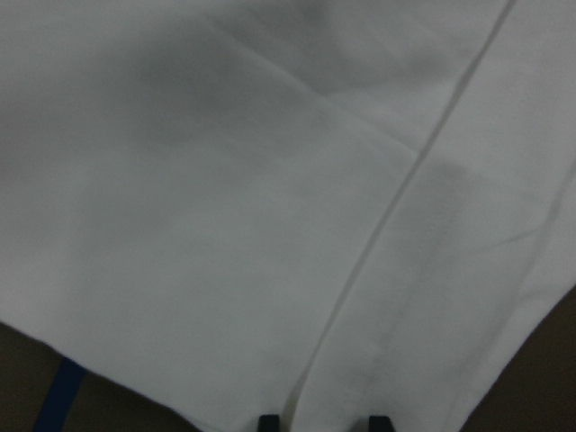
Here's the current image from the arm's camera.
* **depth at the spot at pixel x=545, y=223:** 0.166 m
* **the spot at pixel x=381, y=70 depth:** 0.160 m
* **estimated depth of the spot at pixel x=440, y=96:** 0.162 m
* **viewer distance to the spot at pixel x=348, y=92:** 0.161 m
